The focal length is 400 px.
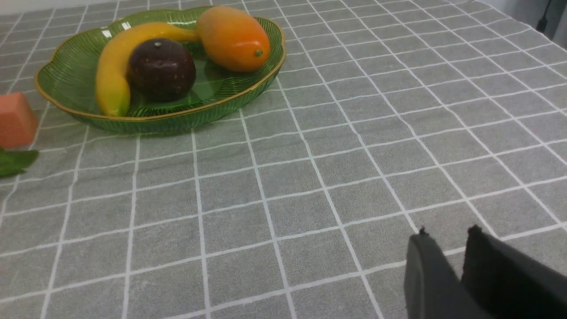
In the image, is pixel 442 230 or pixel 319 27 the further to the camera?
pixel 319 27

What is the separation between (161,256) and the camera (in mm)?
270

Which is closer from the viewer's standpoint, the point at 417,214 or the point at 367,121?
the point at 417,214

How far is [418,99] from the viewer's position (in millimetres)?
400

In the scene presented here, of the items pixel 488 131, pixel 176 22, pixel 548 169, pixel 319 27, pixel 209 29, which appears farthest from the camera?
pixel 319 27

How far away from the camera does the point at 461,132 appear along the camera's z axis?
0.358m

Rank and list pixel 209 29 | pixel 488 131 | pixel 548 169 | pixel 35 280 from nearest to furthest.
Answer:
pixel 35 280 → pixel 548 169 → pixel 488 131 → pixel 209 29

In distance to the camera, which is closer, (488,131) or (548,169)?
(548,169)

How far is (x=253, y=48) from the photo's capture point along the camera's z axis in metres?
0.408

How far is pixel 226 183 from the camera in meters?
0.322

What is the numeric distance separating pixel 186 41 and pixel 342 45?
0.189 m

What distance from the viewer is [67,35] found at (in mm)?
575

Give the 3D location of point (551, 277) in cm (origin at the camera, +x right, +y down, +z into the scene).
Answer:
(5.6, 2.4, 8.7)

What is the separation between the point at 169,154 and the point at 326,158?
0.137 m

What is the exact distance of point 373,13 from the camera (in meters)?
0.572

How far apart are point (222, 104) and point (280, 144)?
6.1cm

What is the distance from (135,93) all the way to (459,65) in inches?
13.86

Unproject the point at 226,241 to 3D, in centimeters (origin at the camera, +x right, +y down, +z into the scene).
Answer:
(-4.5, 5.2, 27.6)

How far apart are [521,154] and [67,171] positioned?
379 mm

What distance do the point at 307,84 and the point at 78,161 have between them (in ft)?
0.769

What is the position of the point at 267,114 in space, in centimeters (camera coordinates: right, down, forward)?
(-2.4, -5.1, 39.2)

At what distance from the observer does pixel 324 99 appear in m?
0.408

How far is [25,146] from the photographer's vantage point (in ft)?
1.224
